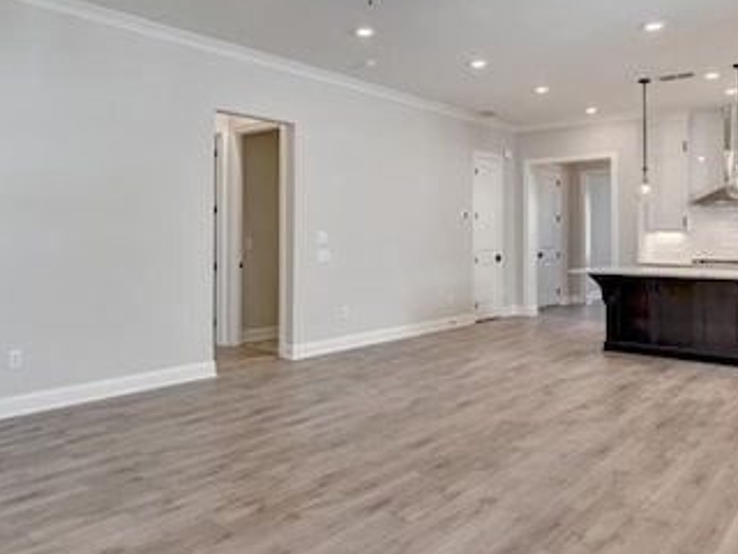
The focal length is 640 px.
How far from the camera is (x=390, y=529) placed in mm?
2989

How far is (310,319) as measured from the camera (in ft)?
22.0

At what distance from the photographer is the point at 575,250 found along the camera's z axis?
1218 centimetres

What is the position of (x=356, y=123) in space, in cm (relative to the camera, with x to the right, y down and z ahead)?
(-16, -176, 718)

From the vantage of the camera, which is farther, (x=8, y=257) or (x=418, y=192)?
(x=418, y=192)

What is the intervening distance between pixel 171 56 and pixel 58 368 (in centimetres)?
267

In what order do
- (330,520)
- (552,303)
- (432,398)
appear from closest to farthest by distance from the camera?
(330,520) → (432,398) → (552,303)

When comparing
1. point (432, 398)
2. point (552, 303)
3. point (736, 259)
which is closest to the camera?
point (432, 398)

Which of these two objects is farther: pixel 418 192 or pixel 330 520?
pixel 418 192

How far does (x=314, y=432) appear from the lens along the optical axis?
4.30 m

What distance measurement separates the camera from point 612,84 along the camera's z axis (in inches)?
292

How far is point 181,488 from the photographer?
132 inches

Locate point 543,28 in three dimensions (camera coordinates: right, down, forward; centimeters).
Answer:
(146, -211, 534)

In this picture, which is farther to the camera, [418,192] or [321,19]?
[418,192]

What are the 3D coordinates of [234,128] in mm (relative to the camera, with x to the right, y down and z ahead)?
(-1520, -1674, 6952)

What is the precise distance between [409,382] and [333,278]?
5.61 feet

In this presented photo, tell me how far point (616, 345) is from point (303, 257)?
11.6 ft

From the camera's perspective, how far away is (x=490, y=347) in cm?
741

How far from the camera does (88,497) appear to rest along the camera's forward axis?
3.22 metres

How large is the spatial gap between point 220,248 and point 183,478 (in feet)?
12.7

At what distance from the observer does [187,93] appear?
17.7ft

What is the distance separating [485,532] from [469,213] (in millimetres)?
6509

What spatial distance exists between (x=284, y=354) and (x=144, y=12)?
3511 millimetres
